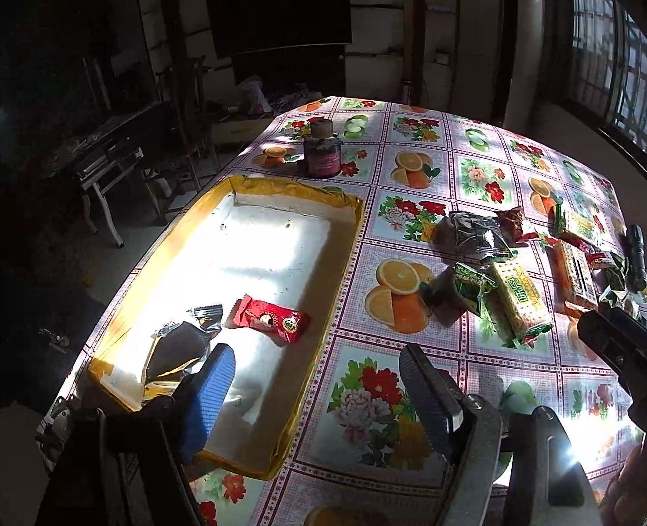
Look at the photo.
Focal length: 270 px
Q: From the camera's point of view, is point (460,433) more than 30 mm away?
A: Yep.
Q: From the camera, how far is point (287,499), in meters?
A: 0.139 m.
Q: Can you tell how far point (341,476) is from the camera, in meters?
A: 0.152 m.
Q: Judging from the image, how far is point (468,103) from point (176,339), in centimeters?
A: 236.3 cm.
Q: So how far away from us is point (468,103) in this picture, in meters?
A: 1.653 m.
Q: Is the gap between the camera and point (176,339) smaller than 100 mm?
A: Nope.
